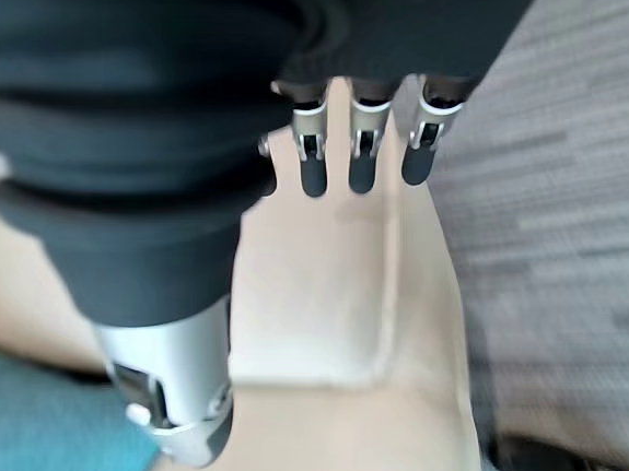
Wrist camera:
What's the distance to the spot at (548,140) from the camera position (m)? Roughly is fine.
0.65 m
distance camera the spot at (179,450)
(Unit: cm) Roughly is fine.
7 cm
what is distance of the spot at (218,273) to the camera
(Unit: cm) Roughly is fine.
6 cm
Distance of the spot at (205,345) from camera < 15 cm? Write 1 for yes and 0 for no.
1
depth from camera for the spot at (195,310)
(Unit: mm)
61 mm
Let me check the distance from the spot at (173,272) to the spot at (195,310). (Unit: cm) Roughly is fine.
1 cm
